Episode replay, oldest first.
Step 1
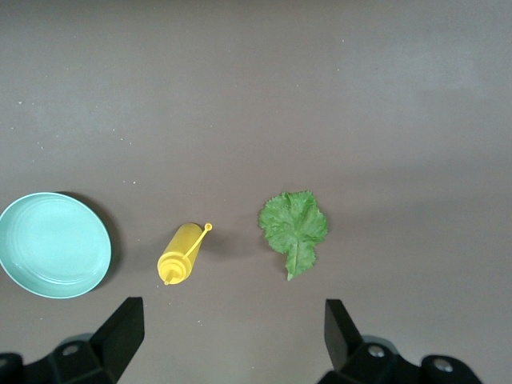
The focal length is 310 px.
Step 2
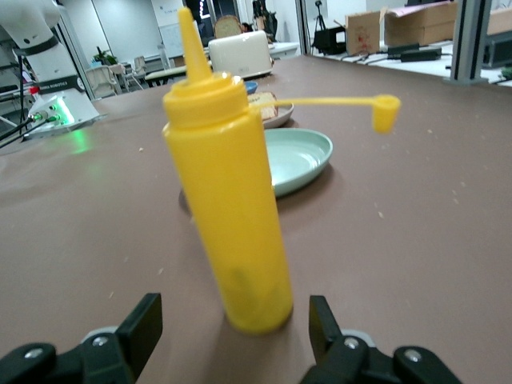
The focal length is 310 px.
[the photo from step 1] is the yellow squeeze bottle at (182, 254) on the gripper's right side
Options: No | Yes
No

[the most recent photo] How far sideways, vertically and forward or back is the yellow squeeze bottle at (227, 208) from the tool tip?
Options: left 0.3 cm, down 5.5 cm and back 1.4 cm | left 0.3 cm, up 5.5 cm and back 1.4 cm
left 0.3 cm, up 5.5 cm and back 1.4 cm

